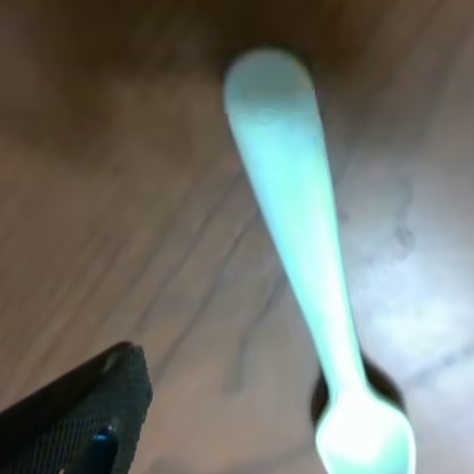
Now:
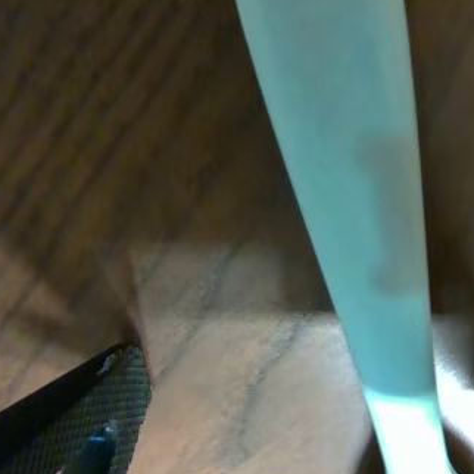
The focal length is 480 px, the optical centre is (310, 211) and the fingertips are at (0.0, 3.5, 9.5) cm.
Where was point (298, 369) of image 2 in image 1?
[274, 325]
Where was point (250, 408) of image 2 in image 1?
[243, 354]
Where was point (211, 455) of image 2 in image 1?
[217, 388]
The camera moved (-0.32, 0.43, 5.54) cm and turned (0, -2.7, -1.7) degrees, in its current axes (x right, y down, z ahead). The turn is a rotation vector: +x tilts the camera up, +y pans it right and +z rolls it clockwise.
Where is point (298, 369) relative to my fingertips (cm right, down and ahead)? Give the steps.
Same point in image 1: (274, 325)
Lens distortion: small
Without the rotation = (274, 325) rotated by (0, 2.7, 1.7) degrees = (293, 324)
Shift in y = 324 − 369 = -45 px
Pixels from centre = 324 − 211 = 113 px
Depth = (focal length × move down − pixels from centre × move ahead) / shift = (480 × 0.43 − 113 × 5.54) / (-45) = (206.4 − 626.02) / (-45) = -419.62 / (-45) = 9.3 cm
Right of the camera = (x − centre x) × depth / focal length = (298 − 310) × 9.3 / 480 = -0.2 cm
Down from the camera = (y − centre y) × depth / focal length = (369 − 211) × 9.3 / 480 = 3.1 cm
From the fingertips = (right, down, depth) − fingertips = (-0.2, 3.1, 9.3) − (0.0, 3.5, 9.5) = (-0.2, -0.4, -0.2) cm
Would the fingertips close on that exact spot? yes
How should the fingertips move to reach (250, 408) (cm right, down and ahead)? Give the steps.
Same point in image 1: (243, 354)
Lens distortion: small
Without the rotation = (243, 354) rotated by (0, 2.7, 1.7) degrees = (262, 351)
Shift in y = 351 − 408 = -57 px
Pixels from centre = 351 − 211 = 140 px
Depth = (focal length × move down − pixels from centre × move ahead) / shift = (480 × 0.43 − 140 × 5.54) / (-57) = (206.4 − 775.6) / (-57) = -569.2 / (-57) = 10.0 cm
Right of the camera = (x − centre x) × depth / focal length = (250 − 310) × 10.0 / 480 = -1.2 cm
Down from the camera = (y − centre y) × depth / focal length = (408 − 211) × 10.0 / 480 = 4.1 cm
From the fingertips = (right, down, depth) − fingertips = (-1.2, 4.1, 10.0) − (0.0, 3.5, 9.5) = (-1.2, 0.6, 0.5) cm
Would the fingertips close on that exact spot? yes
